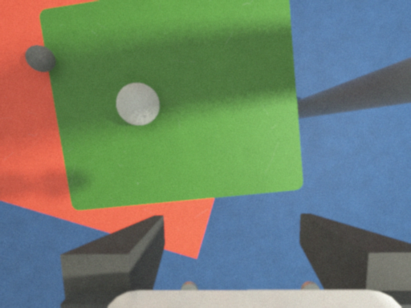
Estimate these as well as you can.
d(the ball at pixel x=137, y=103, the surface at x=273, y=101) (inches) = 8.3
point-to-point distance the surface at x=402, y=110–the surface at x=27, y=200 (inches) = 56.1
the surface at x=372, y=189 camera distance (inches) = 44.7
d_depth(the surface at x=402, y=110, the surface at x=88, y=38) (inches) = 27.8
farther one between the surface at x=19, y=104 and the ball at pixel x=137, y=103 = surface at x=19, y=104
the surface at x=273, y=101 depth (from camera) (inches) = 14.9
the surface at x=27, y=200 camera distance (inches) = 16.5
